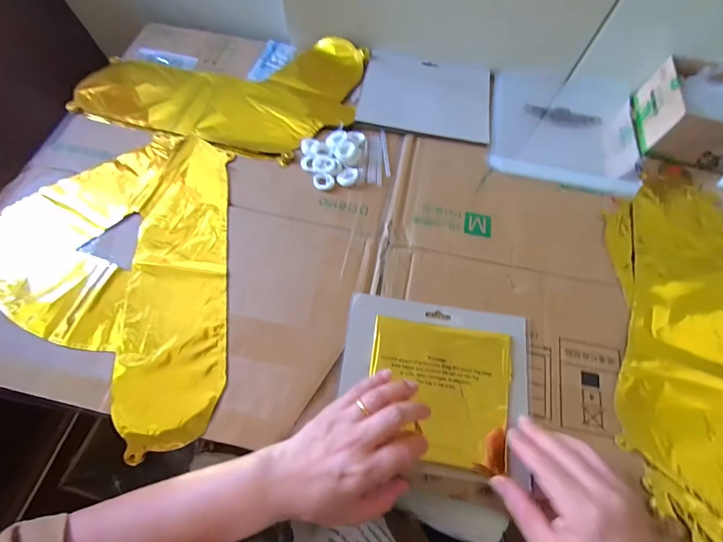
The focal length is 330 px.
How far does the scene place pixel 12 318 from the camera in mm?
355

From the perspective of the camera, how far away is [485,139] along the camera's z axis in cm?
46.6

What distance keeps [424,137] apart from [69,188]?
473 millimetres

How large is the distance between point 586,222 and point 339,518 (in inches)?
16.99

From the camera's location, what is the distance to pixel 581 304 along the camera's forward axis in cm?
37.2

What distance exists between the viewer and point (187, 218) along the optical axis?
0.409 m

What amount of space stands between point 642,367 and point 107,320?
0.575 metres

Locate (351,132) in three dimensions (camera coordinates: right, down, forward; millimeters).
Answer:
(-13, -196, 459)

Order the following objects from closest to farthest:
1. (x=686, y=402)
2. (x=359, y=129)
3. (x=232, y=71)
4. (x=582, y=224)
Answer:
1. (x=686, y=402)
2. (x=582, y=224)
3. (x=359, y=129)
4. (x=232, y=71)

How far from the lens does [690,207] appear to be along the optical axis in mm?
424

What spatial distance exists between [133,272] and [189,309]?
0.076 meters

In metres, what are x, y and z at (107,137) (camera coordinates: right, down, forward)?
(-0.359, -0.189, 0.463)

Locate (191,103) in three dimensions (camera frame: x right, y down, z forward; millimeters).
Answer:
(-257, -254, 492)

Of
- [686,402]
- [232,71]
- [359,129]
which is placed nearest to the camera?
[686,402]

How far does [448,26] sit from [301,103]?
1.265ft

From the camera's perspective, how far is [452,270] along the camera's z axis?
385 mm

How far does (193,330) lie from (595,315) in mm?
456

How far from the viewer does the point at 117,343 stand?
349mm

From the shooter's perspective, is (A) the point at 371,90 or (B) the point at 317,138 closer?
(B) the point at 317,138

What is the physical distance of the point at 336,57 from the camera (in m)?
0.534

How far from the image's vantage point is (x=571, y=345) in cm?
35.7

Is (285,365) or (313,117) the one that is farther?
(313,117)

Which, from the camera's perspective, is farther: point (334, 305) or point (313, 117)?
point (313, 117)
